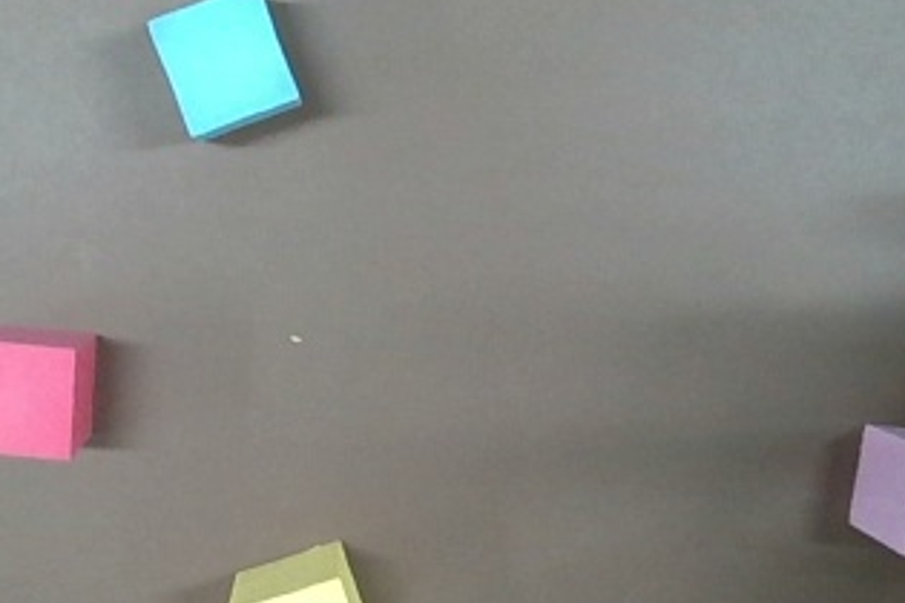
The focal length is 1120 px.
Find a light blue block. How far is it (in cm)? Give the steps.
Pixel: (219, 47)
Edge pixels: (202, 0), (247, 122)
Size in pixels = sqrt((247 - 202)**2 + (122 - 0)**2) = 130 px
True size ~ 6.3 cm
Distance = focal length * true size / size in pixels = 1120 * 6.3 / 130 = 54.3 cm
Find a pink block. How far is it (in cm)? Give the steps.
Pixel: (27, 380)
Edge pixels: (24, 454), (30, 328)
Size in pixels = sqrt((30 - 24)**2 + (454 - 328)**2) = 126 px
True size ~ 6.6 cm
Distance = focal length * true size / size in pixels = 1120 * 6.6 / 126 = 58.7 cm
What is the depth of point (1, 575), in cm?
64.5
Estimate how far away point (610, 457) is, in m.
0.638
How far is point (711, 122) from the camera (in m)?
0.615
